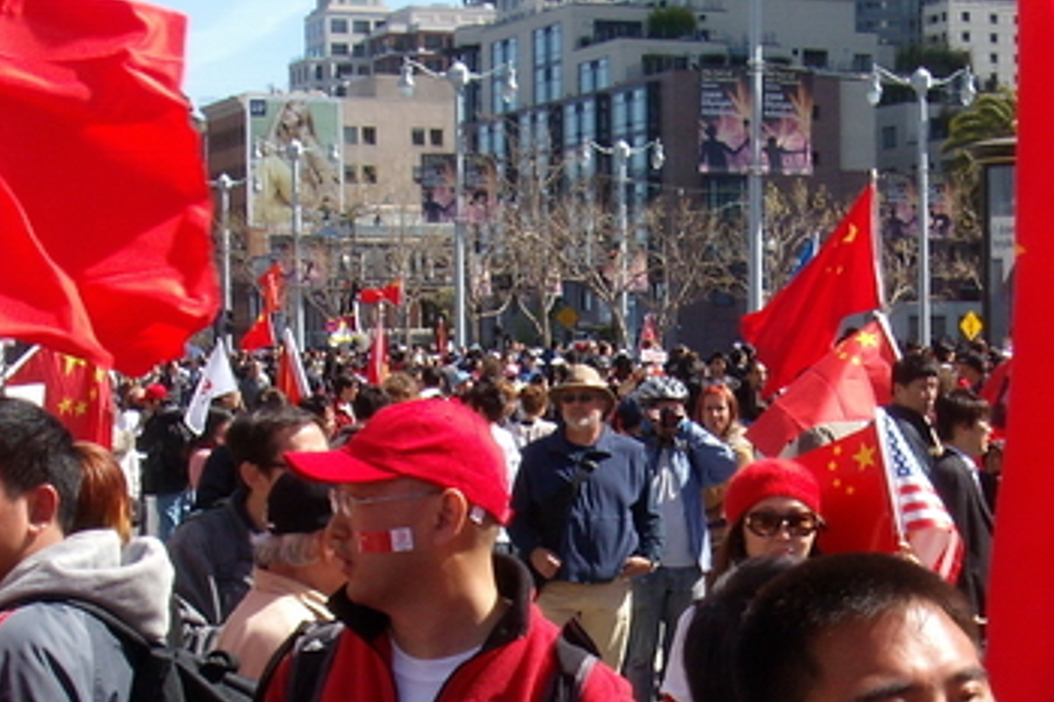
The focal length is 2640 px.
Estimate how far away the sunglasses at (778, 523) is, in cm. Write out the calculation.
Edges: (744, 522), (822, 522)
Actual size ~ 15.6 cm
Size in pixels = 822 - 744 = 78 px
Distance = focal length * actual size / size in pixels = 2640 * 15.6 / 78 = 528.0 cm
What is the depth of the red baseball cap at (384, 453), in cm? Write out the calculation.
Edges: (286, 457), (508, 509)
Actual size ~ 27.0 cm
Size in pixels = sqrt((508 - 286)**2 + (509 - 457)**2) = 228 px
Distance = focal length * actual size / size in pixels = 2640 * 27.0 / 228 = 312.6 cm
